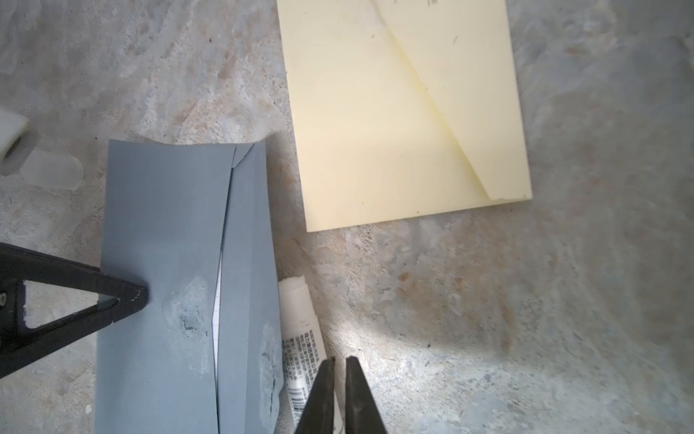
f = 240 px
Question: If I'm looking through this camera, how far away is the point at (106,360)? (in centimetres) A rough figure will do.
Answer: About 18 cm from the camera.

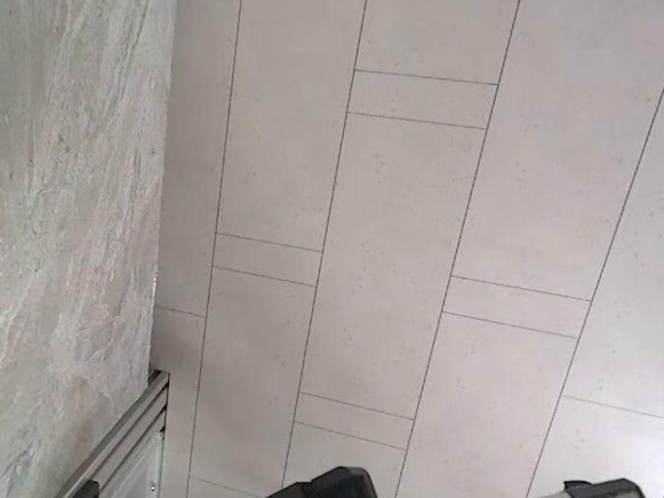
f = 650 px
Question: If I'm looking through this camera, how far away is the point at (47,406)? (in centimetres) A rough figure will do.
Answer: About 47 cm from the camera.

